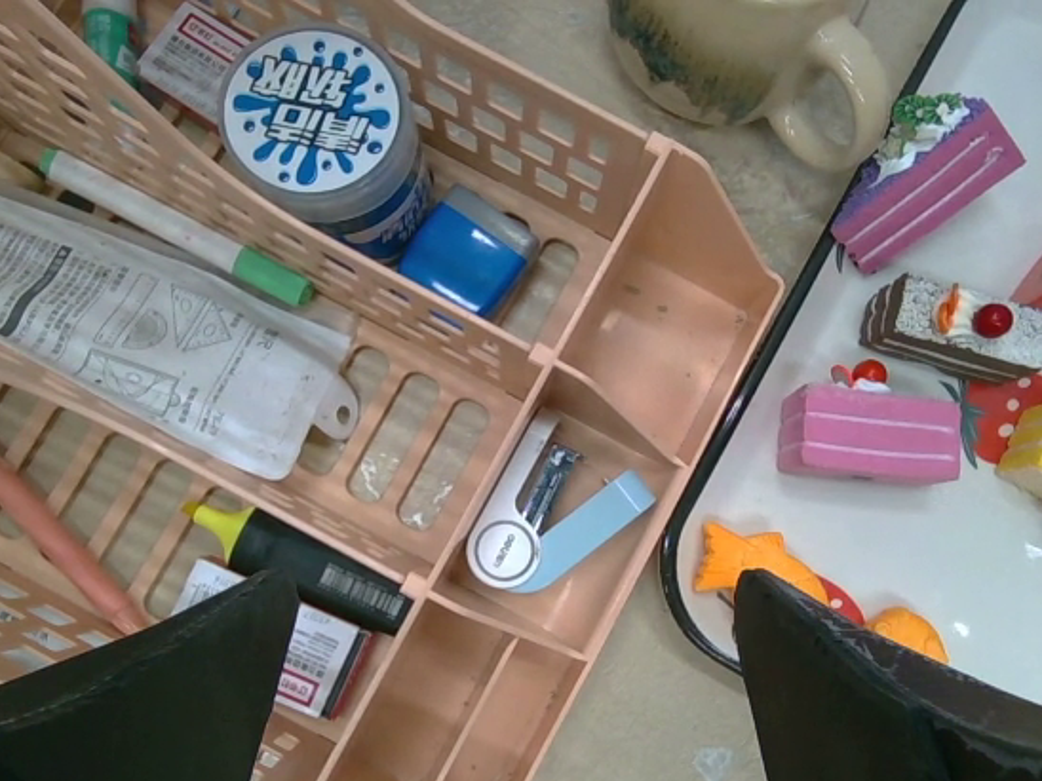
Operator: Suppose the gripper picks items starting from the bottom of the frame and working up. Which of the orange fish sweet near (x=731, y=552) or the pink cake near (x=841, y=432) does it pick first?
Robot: the orange fish sweet
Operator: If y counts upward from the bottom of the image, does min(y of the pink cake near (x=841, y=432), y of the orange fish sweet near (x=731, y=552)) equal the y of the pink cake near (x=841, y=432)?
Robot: no
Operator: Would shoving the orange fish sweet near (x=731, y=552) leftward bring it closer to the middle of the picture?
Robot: yes
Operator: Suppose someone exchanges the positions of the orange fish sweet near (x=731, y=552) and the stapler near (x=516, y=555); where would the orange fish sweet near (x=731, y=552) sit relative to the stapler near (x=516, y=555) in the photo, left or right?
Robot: left
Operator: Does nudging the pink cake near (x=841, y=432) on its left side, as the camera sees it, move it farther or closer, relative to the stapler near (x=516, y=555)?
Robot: farther
